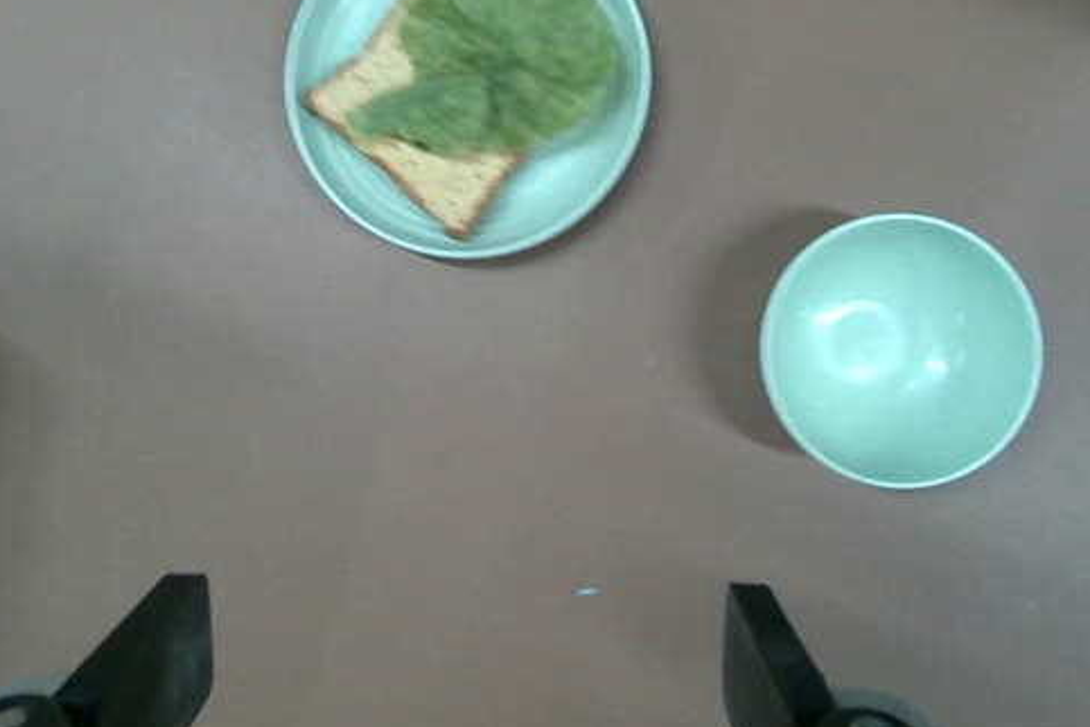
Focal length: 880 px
- What does the green bowl measure across? Reply in plain English.
- Approximately 138 millimeters.
- Give me the depth of the mint plate. Reply in plain English.
- About 490 millimeters from the camera.
- Depth to the green bowl, please. Reply in plain English.
- Somewhere near 466 millimeters.
